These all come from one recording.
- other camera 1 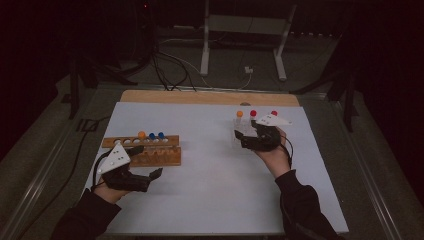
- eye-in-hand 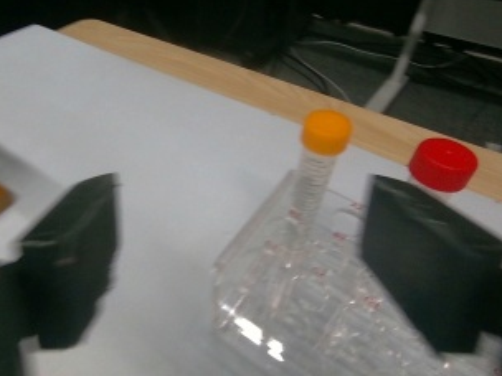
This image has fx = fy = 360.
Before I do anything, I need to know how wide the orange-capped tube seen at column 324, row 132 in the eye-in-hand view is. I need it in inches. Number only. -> 0.8
